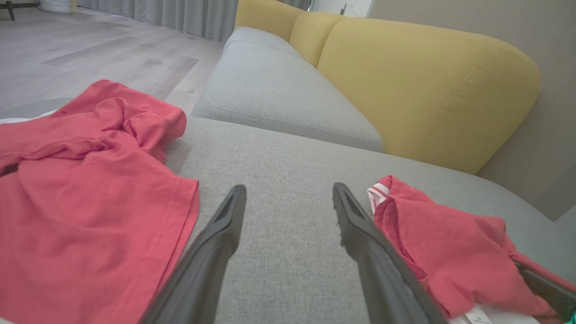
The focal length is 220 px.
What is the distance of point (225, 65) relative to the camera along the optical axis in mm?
792

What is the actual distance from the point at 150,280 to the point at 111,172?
0.099m

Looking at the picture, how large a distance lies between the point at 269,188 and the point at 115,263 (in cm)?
15.4

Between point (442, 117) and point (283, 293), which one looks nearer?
point (283, 293)

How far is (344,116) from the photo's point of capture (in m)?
0.666

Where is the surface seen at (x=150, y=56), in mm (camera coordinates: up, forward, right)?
(957, 1768, -1136)

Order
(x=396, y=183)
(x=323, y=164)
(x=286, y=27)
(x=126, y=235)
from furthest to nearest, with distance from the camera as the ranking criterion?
(x=286, y=27) → (x=323, y=164) → (x=396, y=183) → (x=126, y=235)

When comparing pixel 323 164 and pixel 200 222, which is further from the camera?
pixel 323 164

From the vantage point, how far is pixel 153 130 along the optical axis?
0.218 m

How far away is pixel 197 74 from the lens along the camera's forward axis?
5.622 feet

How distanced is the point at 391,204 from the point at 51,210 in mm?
290

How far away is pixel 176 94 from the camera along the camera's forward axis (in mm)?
1315

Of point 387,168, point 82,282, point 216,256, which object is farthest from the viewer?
point 387,168

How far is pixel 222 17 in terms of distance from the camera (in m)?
3.028

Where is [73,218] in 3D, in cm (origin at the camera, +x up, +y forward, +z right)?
(-3.3, 15.1, -15.4)

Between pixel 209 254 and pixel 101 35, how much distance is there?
2.723 m

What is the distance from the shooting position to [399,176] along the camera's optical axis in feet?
1.247

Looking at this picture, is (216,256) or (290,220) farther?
(290,220)

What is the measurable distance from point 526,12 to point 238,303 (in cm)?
109.7

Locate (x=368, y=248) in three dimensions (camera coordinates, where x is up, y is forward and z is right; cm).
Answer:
(-2.5, 7.2, 2.6)

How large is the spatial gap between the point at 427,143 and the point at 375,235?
671 mm

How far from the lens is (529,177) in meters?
0.607

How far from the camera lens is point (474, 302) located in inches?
7.35
